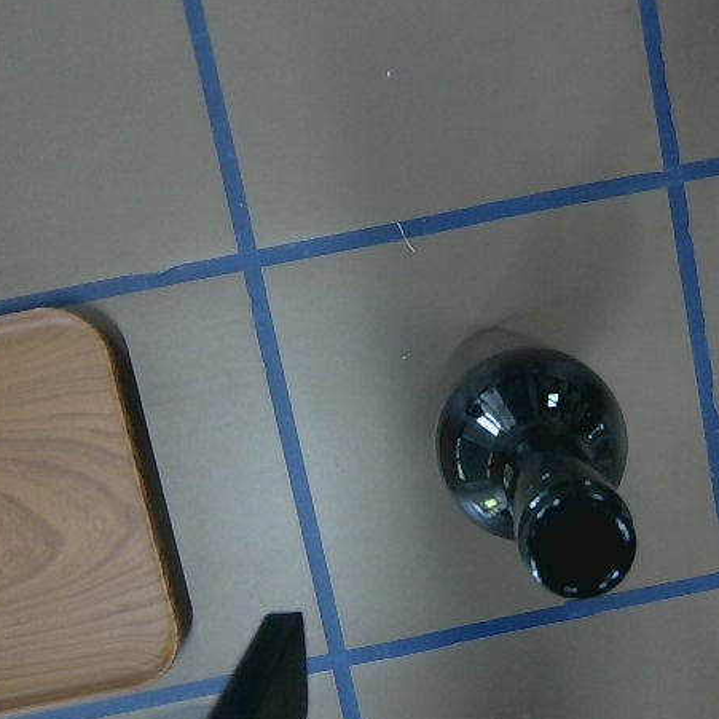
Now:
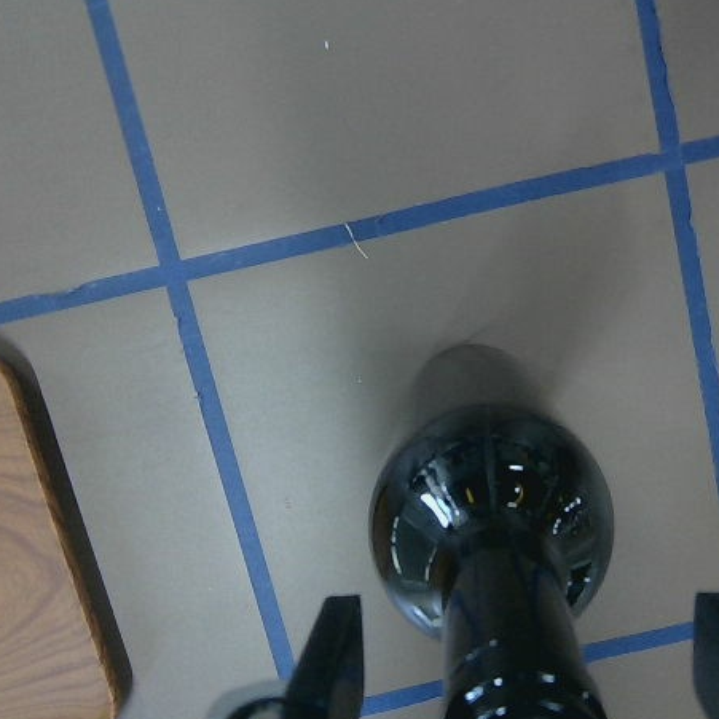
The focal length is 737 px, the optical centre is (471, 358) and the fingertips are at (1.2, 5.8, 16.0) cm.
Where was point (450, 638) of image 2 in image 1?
[516, 485]
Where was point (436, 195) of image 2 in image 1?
[473, 201]
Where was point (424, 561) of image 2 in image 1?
[484, 465]
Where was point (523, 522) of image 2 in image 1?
[562, 422]
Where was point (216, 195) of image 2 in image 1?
[289, 195]
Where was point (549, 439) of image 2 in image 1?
[579, 376]
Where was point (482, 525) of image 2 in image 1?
[528, 423]
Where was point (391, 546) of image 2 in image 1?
[456, 461]
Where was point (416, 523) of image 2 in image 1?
[475, 439]
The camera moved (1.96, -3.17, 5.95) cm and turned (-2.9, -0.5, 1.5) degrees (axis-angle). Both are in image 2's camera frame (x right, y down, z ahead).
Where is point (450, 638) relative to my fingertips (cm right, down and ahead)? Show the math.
In image 1: (516, 485)
Lens distortion: small
Without the rotation = (516, 485) rotated by (2.9, 0.5, -1.5) degrees = (525, 446)
Shift in y = 446 - 638 = -192 px
Pixels from centre = 446 - 358 = 88 px
Depth = (focal length · move down - pixels from centre · move ahead) / shift = (737 · (-3.17) - 88 · 5.95) / (-192) = (-2336.29 - 523.6) / (-192) = -2859.89 / (-192) = 14.9 cm
Right of the camera = (x - centre x) · depth / focal length = (450 - 471) · 14.9 / 737 = -0.4 cm
Down from the camera = (y - centre y) · depth / focal length = (638 - 358) · 14.9 / 737 = 5.7 cm
From the fingertips = (right, down, depth) - fingertips = (-0.4, 5.7, 14.9) - (1.2, 5.8, 16.0) = (-1.6, -0.1, -1.1) cm
Would the fingertips close on that exact spot? yes
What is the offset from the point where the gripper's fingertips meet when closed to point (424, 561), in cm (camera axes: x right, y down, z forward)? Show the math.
In image 1: (484, 465)
Lens distortion: small
Without the rotation = (484, 465) rotated by (2.9, 0.5, -1.5) degrees = (493, 427)
Shift in y = 427 - 561 = -134 px
Pixels from centre = 427 - 358 = 69 px
Depth = (focal length · move down - pixels from centre · move ahead) / shift = (737 · (-3.17) - 69 · 5.95) / (-134) = (-2336.29 - 410.55) / (-134) = -2746.84 / (-134) = 20.5 cm
Right of the camera = (x - centre x) · depth / focal length = (424 - 471) · 20.5 / 737 = -1.3 cm
Down from the camera = (y - centre y) · depth / focal length = (561 - 358) · 20.5 / 737 = 5.6 cm
From the fingertips = (right, down, depth) - fingertips = (-1.3, 5.6, 20.5) - (1.2, 5.8, 16.0) = (-2.5, -0.2, 4.5) cm
Would the fingertips close on that exact spot? no
